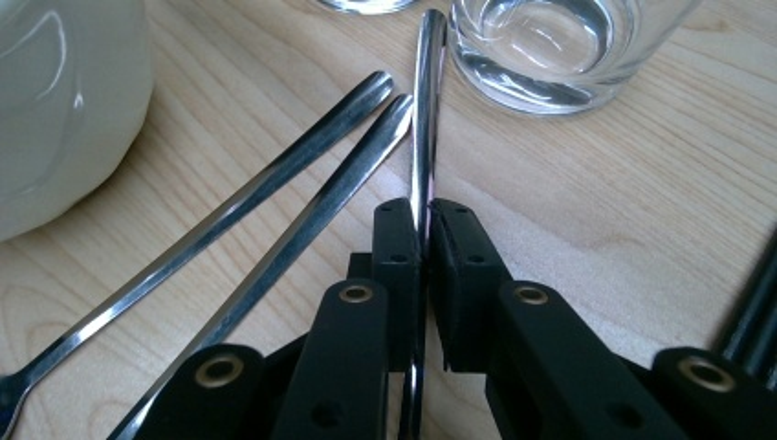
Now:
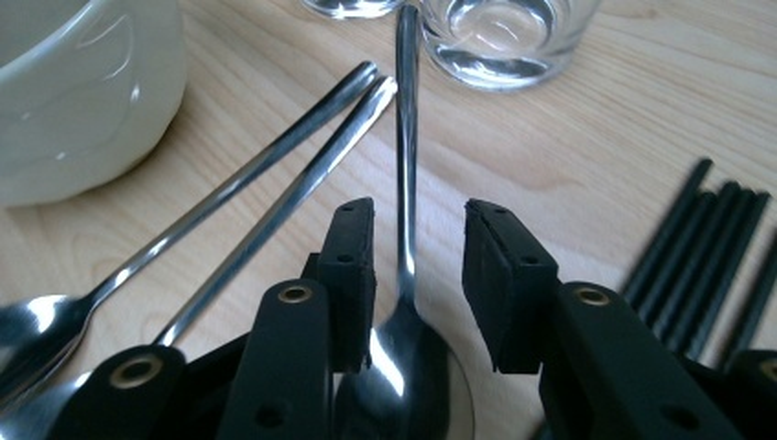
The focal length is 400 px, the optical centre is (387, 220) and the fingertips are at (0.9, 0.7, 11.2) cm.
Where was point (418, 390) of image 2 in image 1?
out of view
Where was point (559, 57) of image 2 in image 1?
[616, 81]
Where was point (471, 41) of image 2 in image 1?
[508, 52]
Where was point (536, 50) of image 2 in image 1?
[585, 70]
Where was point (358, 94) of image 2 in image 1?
[369, 113]
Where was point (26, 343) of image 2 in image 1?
out of view
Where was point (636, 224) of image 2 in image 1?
[709, 300]
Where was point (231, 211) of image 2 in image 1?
[209, 262]
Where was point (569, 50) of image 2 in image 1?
[627, 77]
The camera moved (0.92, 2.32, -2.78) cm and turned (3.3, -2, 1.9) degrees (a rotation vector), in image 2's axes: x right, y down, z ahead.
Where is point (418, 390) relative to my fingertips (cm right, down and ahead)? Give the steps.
In image 1: out of view, so can't triangulate
Estimated depth ≈ 11.1 cm
Right of the camera = (x - centre x) * depth / focal length = (418 - 387) * 11.1 / 400 = 0.9 cm
Down from the camera = (y - centre y) * depth / focal length = (390 - 220) * 11.1 / 400 = 4.7 cm
From the fingertips = (right, down, depth) - fingertips = (0.9, 4.7, 11.1) - (0.9, 0.7, 11.2) = (0.0, 4.0, -0.1) cm
If I closed now, would that point be between the fingertips? no
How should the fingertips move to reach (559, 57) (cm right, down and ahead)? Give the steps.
In image 1: (616, 81)
Lens distortion: small
Without the rotation = (616, 81) rotated by (-3.3, 2, -1.9) degrees = (626, 96)
Parallax in x = 626 - 559 = 67 px
Pixels from centre = 626 - 387 = 239 px
Depth = (focal length * move right - pixels from centre * move ahead) / parallax = (400 * 0.92 - 239 * (-2.78)) / 67 = (368 - (-664.42)) / 67 = 1032.42 / 67 = 15.4 cm
Right of the camera = (x - centre x) * depth / focal length = (559 - 387) * 15.4 / 400 = 6.6 cm
Down from the camera = (y - centre y) * depth / focal length = (57 - 220) * 15.4 / 400 = -6.3 cm
From the fingertips = (right, down, depth) - fingertips = (6.6, -6.3, 15.4) - (0.9, 0.7, 11.2) = (5.7, -7.0, 4.2) cm
If I closed now, would that point be between the fingertips? no
